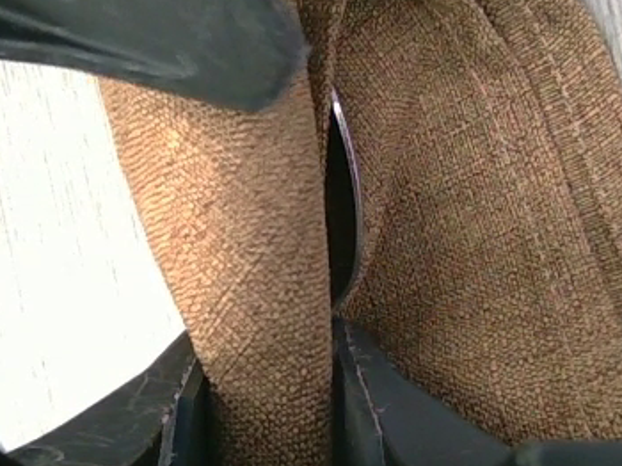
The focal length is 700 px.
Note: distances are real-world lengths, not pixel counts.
Give me the direct distance from the point at (315,162) to the point at (491,54). Use a full sentence.
The straight-line distance between the point at (315,162) and the point at (491,54) is 4.5 cm.

How far does the camera sit from the point at (619,353)? Use a full sentence.
Measured from the camera, the point at (619,353) is 12.4 cm away.

The point at (491,54) closer than the point at (148,22)? Answer yes or no.
no

